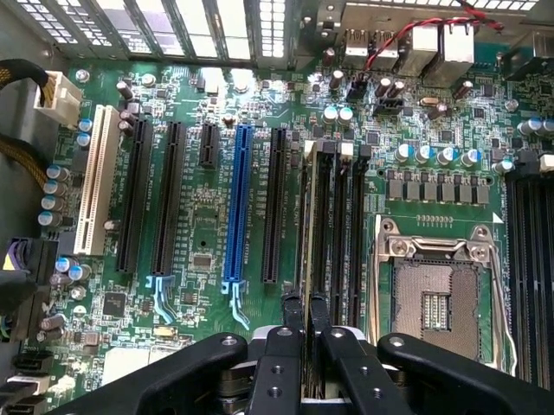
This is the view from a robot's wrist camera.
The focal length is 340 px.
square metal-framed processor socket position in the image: (x=432, y=294)
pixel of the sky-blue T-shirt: No sky-blue T-shirt in this image
